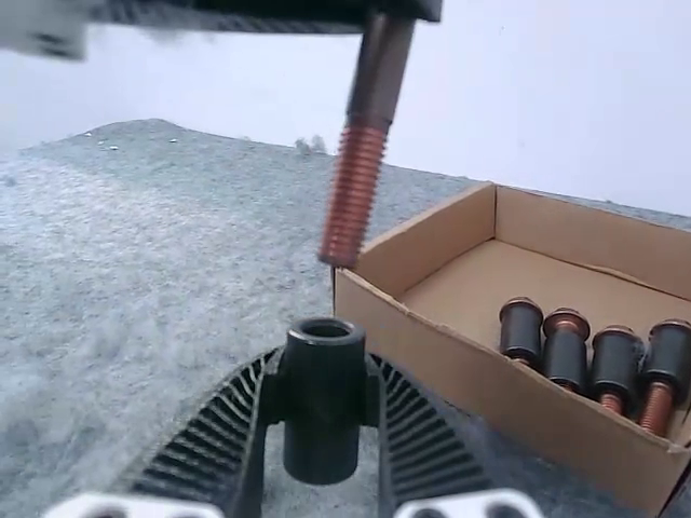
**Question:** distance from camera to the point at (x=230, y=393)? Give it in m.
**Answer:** 0.101

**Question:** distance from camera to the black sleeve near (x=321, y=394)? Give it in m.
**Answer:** 0.109

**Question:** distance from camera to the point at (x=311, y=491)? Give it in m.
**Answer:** 0.170

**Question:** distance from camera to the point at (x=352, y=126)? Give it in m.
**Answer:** 0.090

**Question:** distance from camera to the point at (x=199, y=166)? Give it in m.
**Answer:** 0.498

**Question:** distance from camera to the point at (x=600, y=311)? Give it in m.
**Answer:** 0.266

